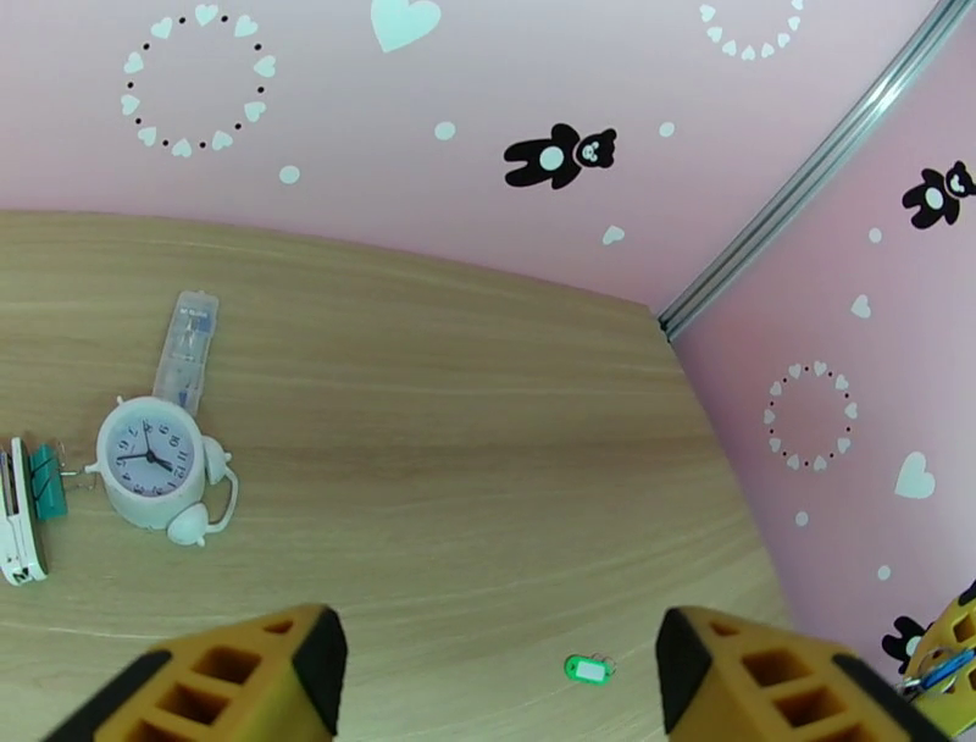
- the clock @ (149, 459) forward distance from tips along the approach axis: 0.17 m.
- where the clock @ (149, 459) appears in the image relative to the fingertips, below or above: Above.
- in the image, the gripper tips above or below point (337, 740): Above.
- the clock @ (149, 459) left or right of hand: Left.
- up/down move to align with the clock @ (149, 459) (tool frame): Down 0.09 m.
